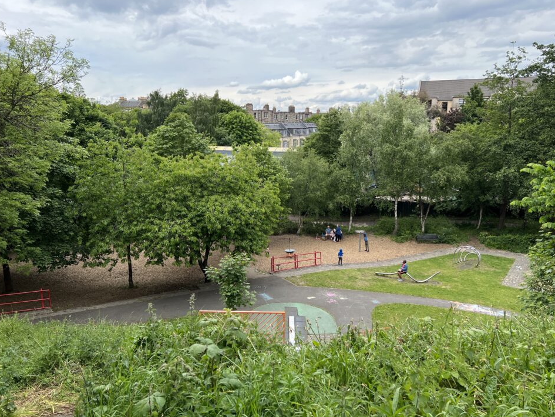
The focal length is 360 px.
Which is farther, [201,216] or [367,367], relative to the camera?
[201,216]

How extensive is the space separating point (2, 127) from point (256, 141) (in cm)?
4089

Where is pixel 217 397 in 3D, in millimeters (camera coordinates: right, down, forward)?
(-554, 1729, 3373)

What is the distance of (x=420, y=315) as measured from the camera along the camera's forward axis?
42.2ft

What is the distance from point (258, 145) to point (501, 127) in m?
16.8

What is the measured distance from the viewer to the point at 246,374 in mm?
3793

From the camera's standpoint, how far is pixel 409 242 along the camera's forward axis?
24902mm

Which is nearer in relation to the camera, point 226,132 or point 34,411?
point 34,411

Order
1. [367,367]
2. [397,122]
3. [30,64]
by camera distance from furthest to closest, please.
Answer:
1. [397,122]
2. [30,64]
3. [367,367]

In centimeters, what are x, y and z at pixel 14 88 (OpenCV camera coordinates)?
(-870, -397, 1217)

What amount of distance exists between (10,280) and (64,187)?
15.1 feet

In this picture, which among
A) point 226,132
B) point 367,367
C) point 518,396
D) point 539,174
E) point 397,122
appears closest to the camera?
point 518,396

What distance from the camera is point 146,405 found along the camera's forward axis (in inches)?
119

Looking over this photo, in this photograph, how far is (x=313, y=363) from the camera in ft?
14.3

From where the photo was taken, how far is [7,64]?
12.3 meters

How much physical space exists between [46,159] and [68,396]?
11746mm

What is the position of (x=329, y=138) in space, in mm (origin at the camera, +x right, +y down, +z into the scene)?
(5234, -7069, 36693)

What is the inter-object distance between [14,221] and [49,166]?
2.34 meters

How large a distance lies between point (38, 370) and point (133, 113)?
2919cm

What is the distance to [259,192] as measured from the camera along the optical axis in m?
16.5

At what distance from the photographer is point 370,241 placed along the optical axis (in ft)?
82.9

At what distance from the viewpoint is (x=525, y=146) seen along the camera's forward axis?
21529mm

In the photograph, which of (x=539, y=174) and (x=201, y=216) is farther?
(x=201, y=216)
